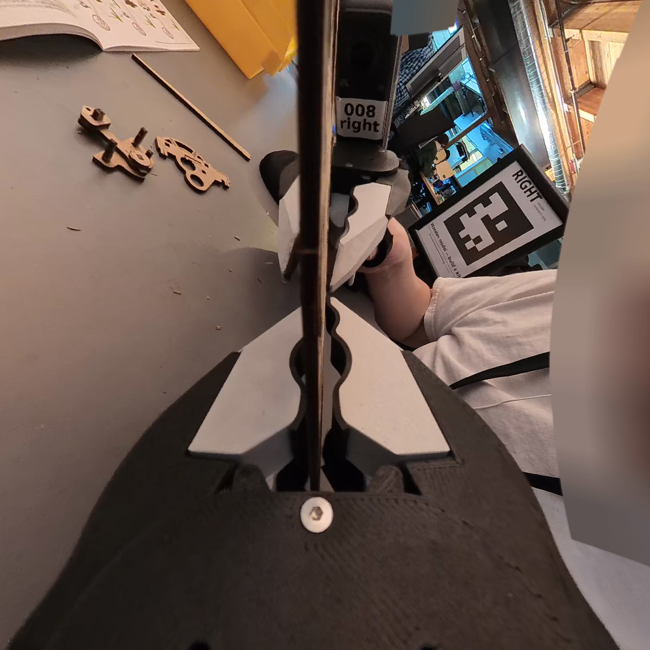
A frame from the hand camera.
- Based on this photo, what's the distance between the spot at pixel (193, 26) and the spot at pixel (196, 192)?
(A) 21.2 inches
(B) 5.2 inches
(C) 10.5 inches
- (C)
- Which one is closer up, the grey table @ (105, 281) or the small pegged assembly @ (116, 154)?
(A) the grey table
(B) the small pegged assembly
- (A)
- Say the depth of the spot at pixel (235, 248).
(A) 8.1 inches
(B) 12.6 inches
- (A)
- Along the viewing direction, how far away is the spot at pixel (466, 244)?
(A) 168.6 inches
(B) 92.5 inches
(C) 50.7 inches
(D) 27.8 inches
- (D)
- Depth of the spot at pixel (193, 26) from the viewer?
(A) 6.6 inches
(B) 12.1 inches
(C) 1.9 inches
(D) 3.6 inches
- (B)
